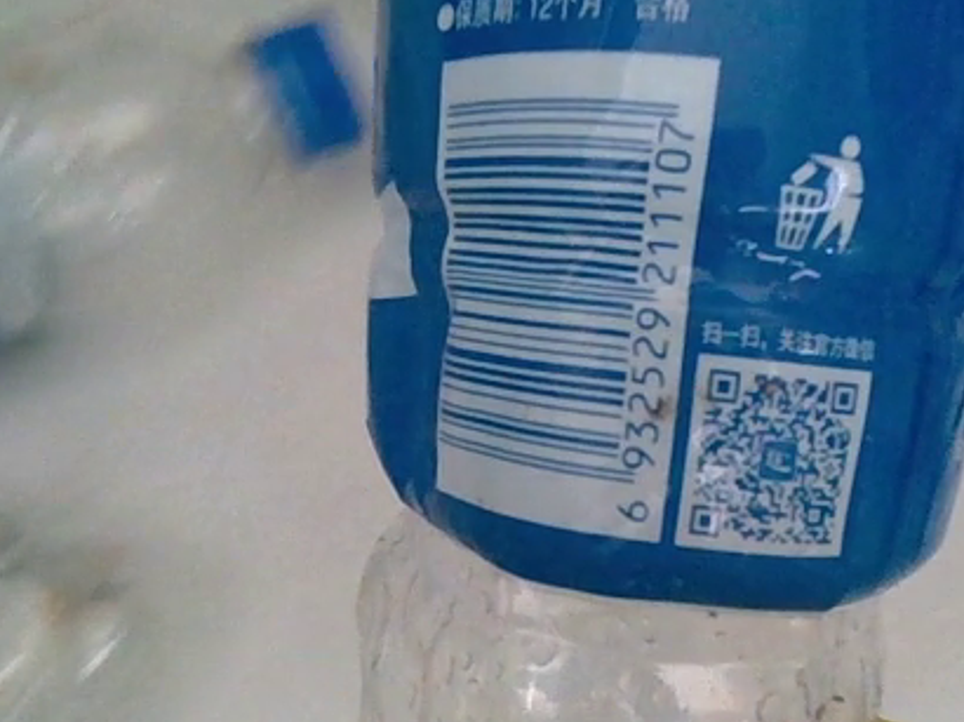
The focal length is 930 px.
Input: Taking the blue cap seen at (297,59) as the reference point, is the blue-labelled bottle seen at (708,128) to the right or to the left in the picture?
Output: Right
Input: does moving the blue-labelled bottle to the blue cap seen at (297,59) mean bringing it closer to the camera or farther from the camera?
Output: Farther
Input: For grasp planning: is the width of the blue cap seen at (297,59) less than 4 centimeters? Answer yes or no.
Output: Yes
